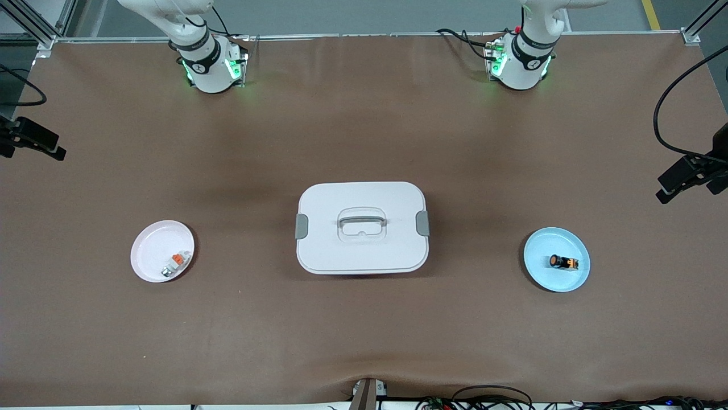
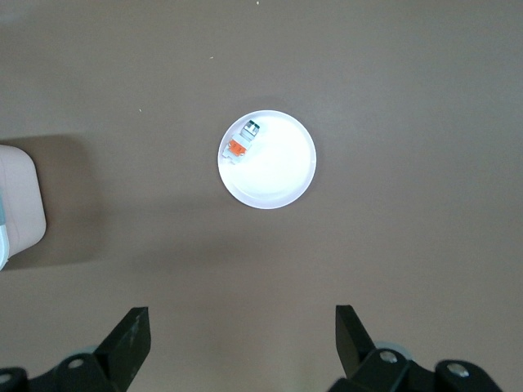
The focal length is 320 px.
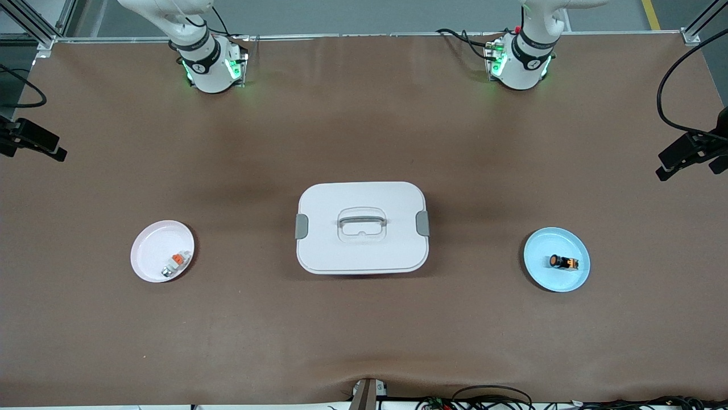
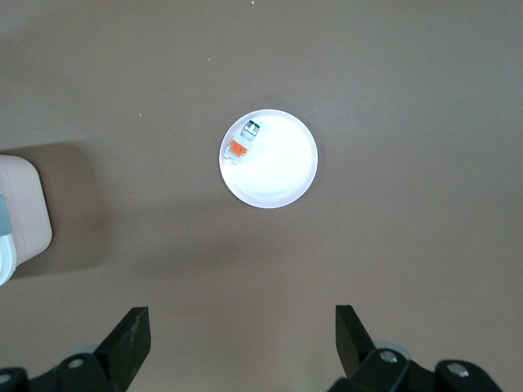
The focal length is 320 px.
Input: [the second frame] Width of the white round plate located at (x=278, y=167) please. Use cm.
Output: 18.6 centimetres
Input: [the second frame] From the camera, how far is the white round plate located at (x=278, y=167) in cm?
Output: 60.6 centimetres
